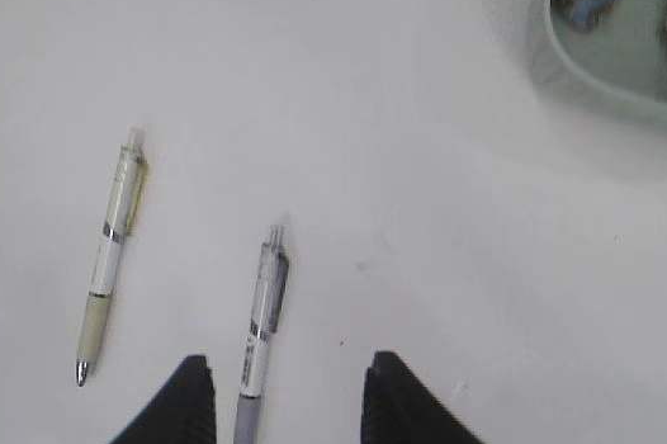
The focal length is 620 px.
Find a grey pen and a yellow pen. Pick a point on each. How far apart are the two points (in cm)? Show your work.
Grey pen: pixel (260, 329), depth: about 33.3 cm
Yellow pen: pixel (109, 246), depth: about 34.6 cm
Gap across the image: about 9.5 cm
Depth gap = 34.6 - 33.3 = 1.3 cm
Total distance = sqrt(gap across the image^2 + depth gap^2) = sqrt(9.5^2 + 1.3^2) = 9.6 cm
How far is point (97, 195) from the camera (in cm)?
35.4
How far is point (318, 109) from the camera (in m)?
0.33
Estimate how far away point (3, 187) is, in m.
0.36
